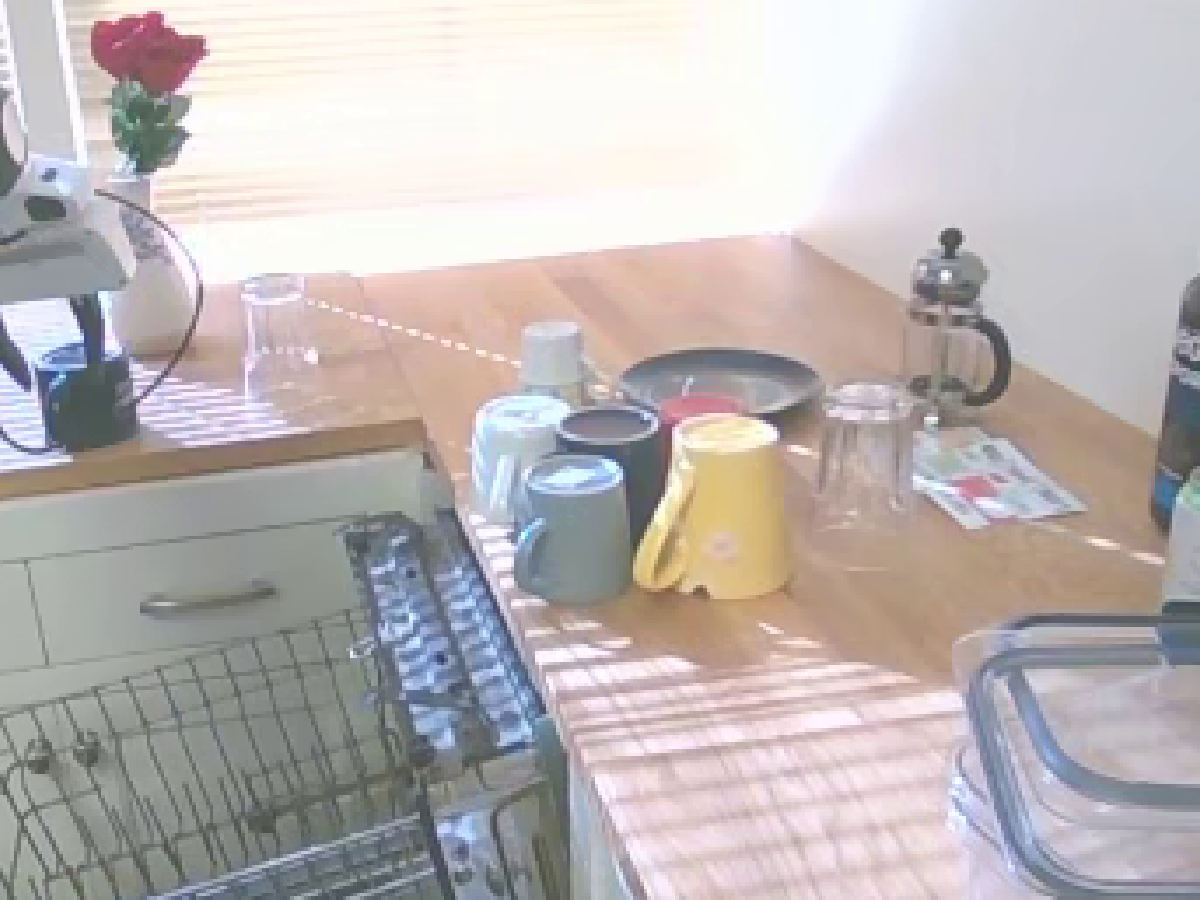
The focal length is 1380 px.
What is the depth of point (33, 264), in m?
1.18
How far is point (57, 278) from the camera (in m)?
1.18
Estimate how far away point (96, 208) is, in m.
1.16
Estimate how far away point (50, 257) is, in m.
1.17
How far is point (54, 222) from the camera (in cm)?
113.3
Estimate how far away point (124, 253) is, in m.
1.18
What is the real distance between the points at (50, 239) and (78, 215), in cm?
4.5
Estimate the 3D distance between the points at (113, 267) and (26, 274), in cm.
7.9
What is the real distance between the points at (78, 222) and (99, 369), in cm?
16.0
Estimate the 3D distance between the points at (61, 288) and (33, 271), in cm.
2.7
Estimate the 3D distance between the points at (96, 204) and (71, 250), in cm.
4.4
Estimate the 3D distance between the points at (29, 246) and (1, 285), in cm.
4.8
